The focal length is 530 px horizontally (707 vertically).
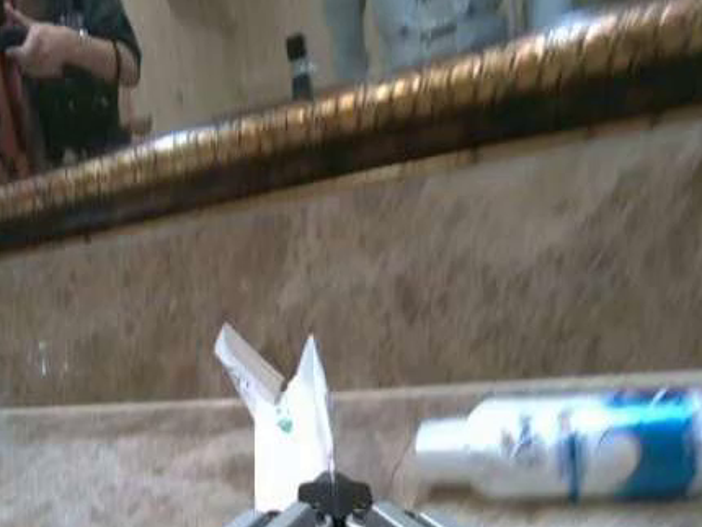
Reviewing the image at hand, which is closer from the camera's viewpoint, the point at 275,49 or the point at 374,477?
the point at 374,477

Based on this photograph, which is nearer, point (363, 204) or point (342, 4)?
point (363, 204)

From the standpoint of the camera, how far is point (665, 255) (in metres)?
0.36

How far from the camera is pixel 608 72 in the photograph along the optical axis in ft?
1.12

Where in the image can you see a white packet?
(294, 431)

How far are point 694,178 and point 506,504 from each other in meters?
0.20

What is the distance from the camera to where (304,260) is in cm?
42.2

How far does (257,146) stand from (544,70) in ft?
0.66

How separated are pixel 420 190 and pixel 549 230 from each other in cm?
8.9

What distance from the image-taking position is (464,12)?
109.2cm

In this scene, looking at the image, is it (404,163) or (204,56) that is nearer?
(404,163)

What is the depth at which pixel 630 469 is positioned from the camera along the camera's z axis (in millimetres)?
261

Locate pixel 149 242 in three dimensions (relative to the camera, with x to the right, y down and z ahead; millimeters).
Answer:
(-178, -14, 457)

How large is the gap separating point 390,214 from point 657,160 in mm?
169

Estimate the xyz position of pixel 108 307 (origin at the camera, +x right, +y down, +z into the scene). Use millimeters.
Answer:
(-228, 31, 479)

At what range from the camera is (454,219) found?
15.29 inches

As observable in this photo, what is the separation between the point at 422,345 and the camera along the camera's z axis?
40.8 centimetres

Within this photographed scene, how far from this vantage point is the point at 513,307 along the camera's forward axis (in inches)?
15.20
